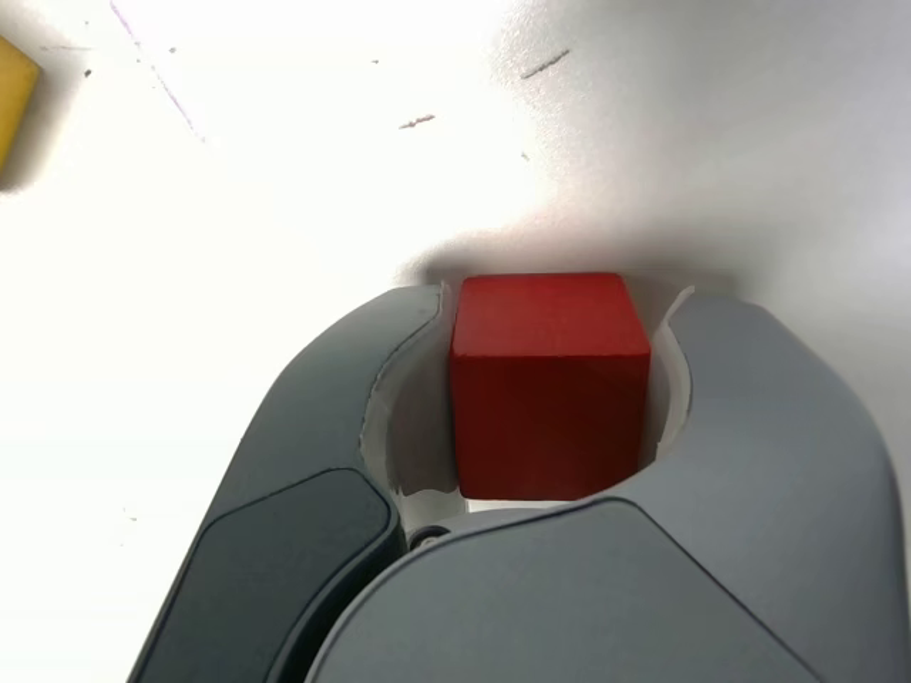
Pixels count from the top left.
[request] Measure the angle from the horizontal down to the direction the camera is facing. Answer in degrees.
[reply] 59°
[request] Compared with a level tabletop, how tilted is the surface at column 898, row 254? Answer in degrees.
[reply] 0°
